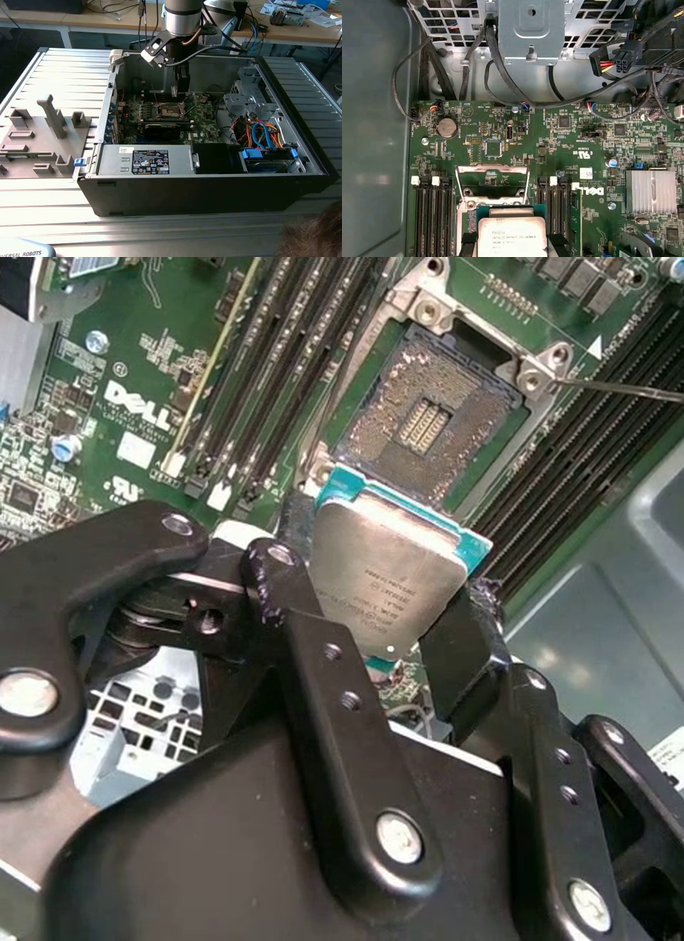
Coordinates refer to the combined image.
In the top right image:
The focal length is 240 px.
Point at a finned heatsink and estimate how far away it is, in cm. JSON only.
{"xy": [649, 191], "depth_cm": 23.4}
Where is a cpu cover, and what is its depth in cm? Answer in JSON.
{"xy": [490, 180], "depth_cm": 24.9}
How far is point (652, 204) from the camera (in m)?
0.236
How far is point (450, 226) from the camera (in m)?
0.245
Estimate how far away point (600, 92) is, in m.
0.239
